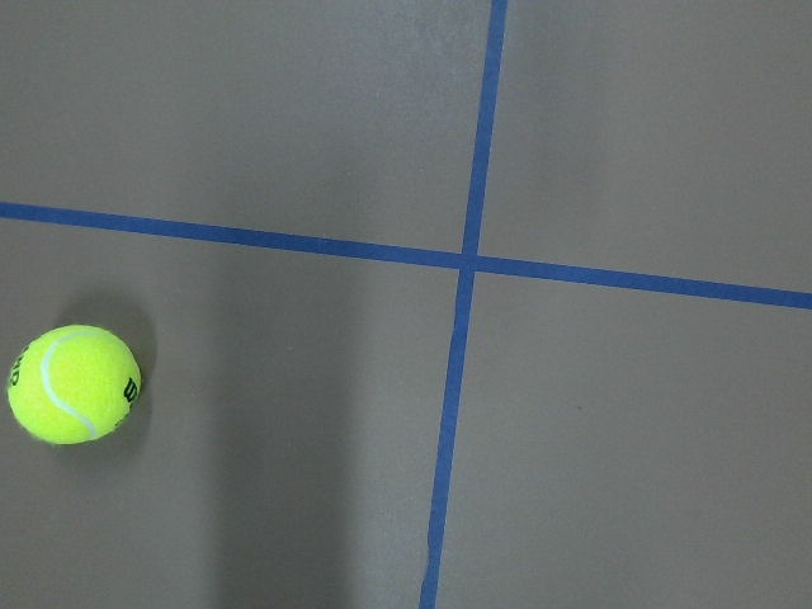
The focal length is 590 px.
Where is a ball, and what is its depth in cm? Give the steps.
Location: (72, 383)
Edges: (74, 325), (74, 443)
Apparent span = 443 - 325 = 118 px
Actual span ≈ 6.6 cm
Distance = focal length × actual span / apparent span = 590 × 6.6 / 118 = 33.0 cm
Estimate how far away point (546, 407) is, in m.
0.38
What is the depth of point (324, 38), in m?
0.38
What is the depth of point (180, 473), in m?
0.38
